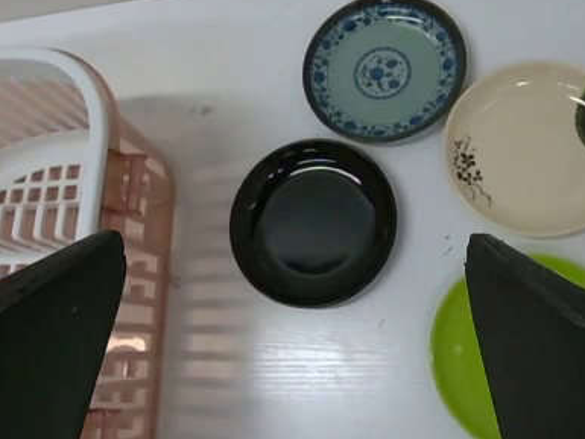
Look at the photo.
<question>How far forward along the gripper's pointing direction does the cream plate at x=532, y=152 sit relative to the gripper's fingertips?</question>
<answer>0.25 m</answer>
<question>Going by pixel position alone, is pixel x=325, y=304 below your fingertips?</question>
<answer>yes</answer>
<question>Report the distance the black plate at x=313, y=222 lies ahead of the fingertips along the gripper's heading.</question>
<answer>0.22 m</answer>
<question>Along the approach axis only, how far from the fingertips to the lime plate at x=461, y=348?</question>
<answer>0.11 m</answer>
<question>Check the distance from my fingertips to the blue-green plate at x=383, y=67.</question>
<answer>0.43 m</answer>
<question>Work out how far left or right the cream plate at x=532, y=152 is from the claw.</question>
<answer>right: 0.19 m</answer>
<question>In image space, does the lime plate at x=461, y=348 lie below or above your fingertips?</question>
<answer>below</answer>
